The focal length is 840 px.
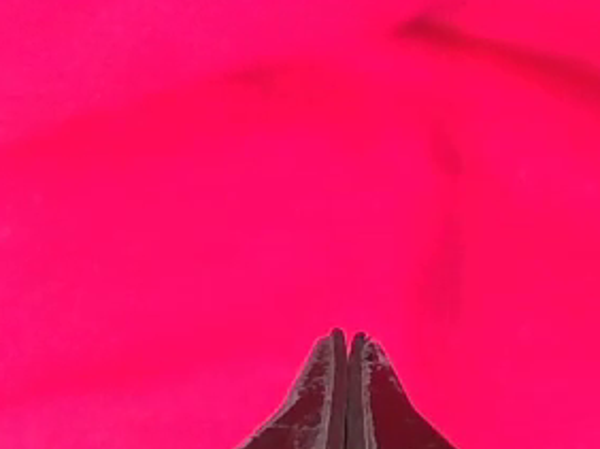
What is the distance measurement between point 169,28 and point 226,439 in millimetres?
94

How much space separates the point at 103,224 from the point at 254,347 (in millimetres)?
44

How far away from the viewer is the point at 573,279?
0.182 meters

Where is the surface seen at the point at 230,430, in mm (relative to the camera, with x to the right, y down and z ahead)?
(-16, 49, 196)

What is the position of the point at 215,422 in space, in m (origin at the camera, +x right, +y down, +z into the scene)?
(-0.020, 0.047, 0.196)

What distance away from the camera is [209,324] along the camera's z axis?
0.193 metres

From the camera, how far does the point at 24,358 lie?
20.1 cm

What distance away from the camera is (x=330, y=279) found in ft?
0.618

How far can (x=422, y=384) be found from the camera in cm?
18.9

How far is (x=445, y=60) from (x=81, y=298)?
99mm

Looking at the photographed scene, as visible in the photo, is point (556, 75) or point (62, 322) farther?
point (62, 322)

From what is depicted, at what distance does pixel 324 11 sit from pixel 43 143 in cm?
6.9

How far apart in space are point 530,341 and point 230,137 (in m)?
0.081

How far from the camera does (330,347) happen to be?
14.2 cm

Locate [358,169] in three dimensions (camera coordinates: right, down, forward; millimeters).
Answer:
(13, -12, 184)

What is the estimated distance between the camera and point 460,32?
0.582 ft

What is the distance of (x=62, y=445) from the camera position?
0.662 ft

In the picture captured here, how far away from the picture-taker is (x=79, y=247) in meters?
0.195

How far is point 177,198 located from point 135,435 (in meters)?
0.058
